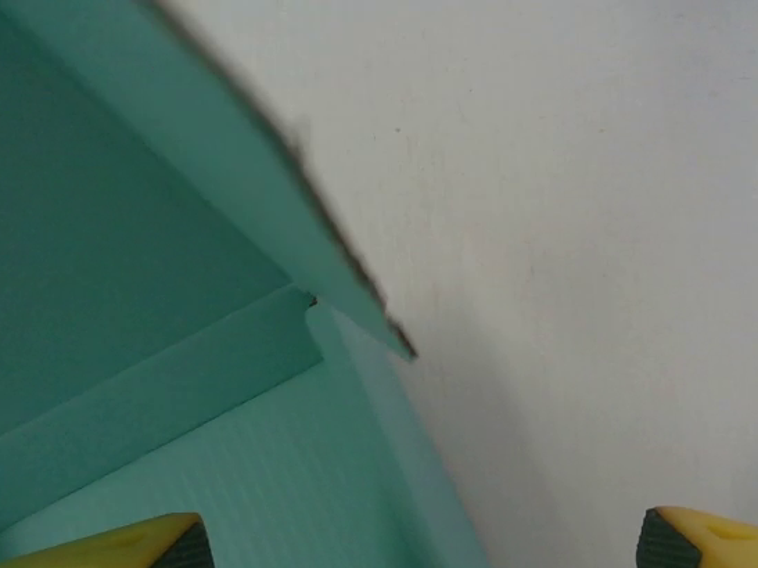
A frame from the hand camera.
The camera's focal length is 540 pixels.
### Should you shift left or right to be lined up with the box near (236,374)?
From what I can see, left.

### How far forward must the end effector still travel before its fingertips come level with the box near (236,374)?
5.4 centimeters along the approach axis.

